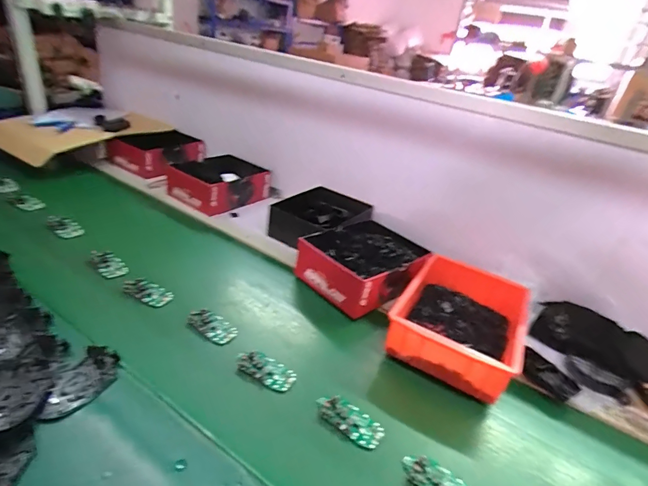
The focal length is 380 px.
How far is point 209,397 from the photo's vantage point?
1.902 ft

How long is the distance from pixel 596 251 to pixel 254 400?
0.720 metres

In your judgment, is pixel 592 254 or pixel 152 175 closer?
pixel 592 254

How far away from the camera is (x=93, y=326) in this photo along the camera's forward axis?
0.650 metres

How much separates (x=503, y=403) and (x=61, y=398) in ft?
2.145

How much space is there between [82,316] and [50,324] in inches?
1.92

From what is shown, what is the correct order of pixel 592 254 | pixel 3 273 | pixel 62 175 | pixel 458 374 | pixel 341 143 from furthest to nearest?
pixel 341 143, pixel 62 175, pixel 592 254, pixel 3 273, pixel 458 374

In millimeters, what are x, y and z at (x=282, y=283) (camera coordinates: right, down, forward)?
(-91, 88, 834)

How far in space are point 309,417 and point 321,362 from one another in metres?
0.107

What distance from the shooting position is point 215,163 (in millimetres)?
1195

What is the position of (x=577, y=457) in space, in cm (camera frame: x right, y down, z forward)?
(36.9, 31.3, 56.0)

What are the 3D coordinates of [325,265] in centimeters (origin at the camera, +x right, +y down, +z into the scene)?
(0.2, 4.6, 77.8)

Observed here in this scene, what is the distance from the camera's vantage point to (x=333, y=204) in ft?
3.372

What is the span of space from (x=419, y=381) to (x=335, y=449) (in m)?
0.197

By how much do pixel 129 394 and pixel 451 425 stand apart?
476 millimetres

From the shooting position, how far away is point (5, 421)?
0.462 m

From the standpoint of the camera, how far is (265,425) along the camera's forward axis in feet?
1.810

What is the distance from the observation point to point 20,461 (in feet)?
1.452

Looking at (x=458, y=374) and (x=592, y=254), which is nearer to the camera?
(x=458, y=374)

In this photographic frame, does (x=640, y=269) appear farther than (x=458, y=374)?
Yes

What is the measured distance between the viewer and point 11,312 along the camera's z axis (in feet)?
2.046

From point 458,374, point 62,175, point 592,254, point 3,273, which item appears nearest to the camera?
point 458,374

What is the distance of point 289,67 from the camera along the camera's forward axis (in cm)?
110.1
